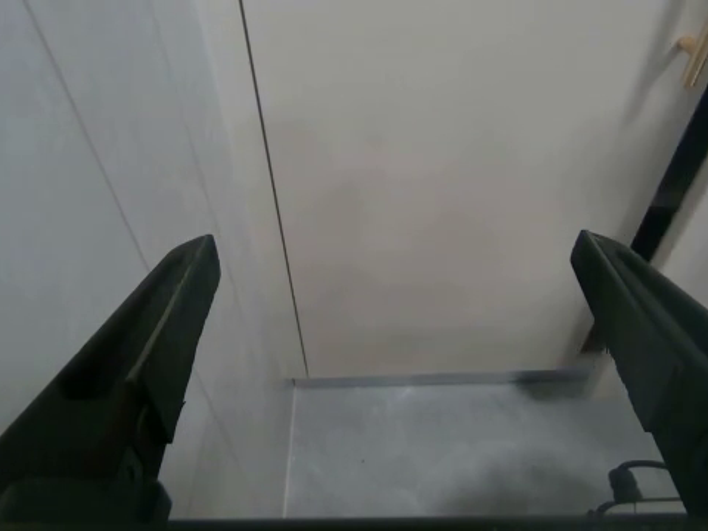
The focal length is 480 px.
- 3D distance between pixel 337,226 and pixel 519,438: 48.0 centimeters
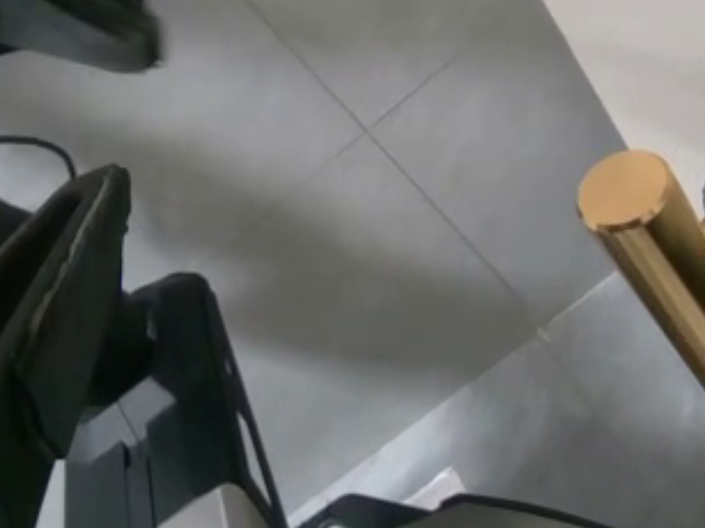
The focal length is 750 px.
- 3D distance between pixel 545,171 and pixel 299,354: 34.2 centimeters
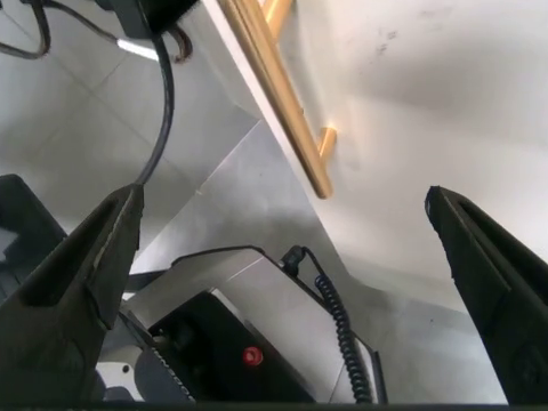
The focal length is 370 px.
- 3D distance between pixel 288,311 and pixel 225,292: 12.7 centimeters
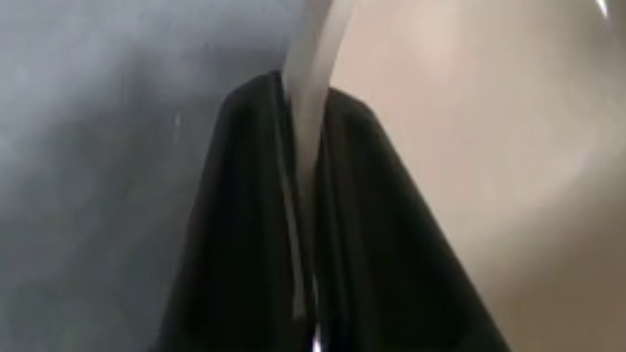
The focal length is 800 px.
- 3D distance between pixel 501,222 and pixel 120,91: 50.3 centimeters
